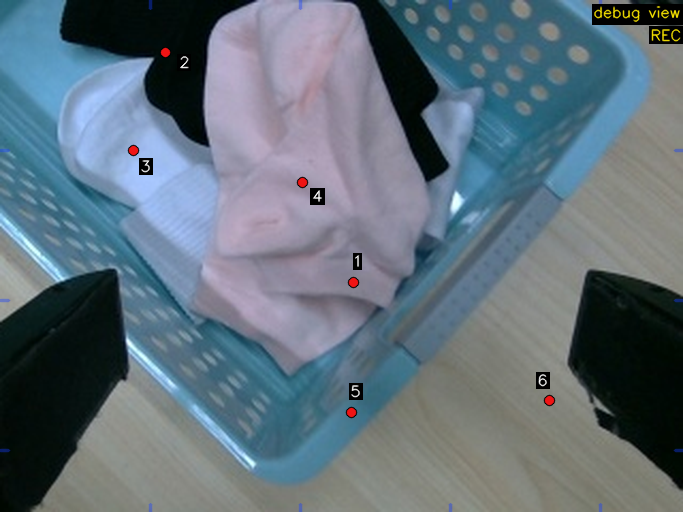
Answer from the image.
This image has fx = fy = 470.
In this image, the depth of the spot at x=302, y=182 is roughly 199 mm.
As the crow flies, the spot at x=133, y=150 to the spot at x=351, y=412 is 181 mm.
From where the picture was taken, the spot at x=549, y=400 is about 247 mm away.
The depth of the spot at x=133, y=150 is 243 mm.
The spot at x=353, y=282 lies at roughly 216 mm from the camera.
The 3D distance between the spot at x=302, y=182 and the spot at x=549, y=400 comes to 170 mm.
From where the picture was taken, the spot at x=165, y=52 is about 227 mm away.
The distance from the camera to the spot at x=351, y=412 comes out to 160 mm.
